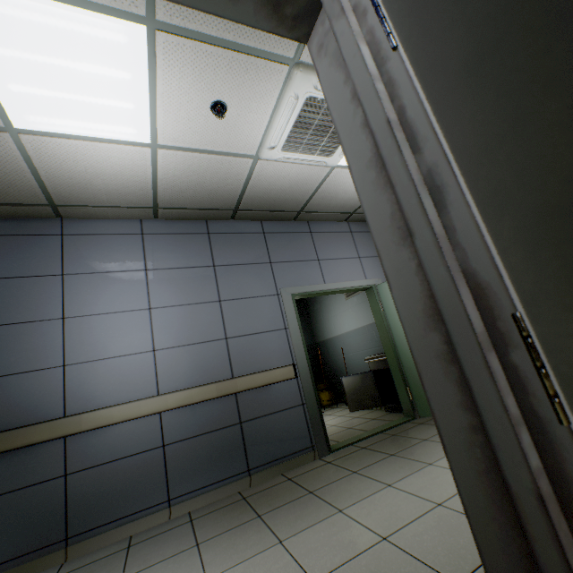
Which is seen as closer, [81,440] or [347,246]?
[81,440]

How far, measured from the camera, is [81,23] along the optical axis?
170 cm

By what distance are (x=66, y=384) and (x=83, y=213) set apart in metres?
1.87

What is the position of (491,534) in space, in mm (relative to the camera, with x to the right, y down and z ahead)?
(388, 471, 543)

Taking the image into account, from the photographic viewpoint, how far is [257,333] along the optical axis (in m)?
3.72

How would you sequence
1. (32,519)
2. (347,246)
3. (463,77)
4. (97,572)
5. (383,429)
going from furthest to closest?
(347,246)
(383,429)
(32,519)
(97,572)
(463,77)

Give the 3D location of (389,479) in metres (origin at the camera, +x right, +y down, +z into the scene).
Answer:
(0.90, 1.68, 2.50)

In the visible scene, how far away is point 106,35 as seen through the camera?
178cm

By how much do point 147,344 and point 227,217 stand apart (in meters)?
1.97

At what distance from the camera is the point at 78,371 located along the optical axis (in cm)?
287

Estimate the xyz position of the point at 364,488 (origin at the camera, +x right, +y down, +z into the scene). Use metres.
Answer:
(0.67, 1.72, 2.44)

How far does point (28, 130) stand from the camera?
225cm

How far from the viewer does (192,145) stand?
2725mm

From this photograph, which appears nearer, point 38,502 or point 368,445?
point 38,502

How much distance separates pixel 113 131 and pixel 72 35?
0.71 meters

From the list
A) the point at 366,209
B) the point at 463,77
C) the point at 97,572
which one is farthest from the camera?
the point at 97,572

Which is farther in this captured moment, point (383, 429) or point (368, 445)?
point (383, 429)

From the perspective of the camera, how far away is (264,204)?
3.95 meters

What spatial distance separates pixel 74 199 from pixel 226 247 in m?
1.73

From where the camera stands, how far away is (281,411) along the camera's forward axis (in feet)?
11.5

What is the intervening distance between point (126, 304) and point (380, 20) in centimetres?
339

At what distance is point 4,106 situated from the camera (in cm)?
203

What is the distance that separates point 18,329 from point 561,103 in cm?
391
